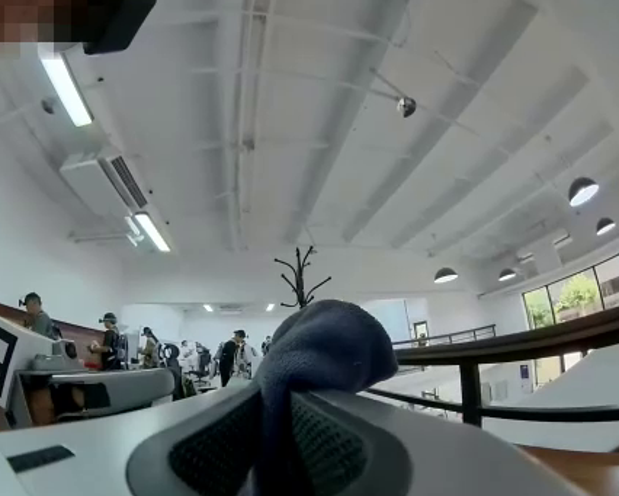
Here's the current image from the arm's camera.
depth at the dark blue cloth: 0.1 meters.
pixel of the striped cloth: Striped cloth not found.
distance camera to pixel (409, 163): 4.3 meters.
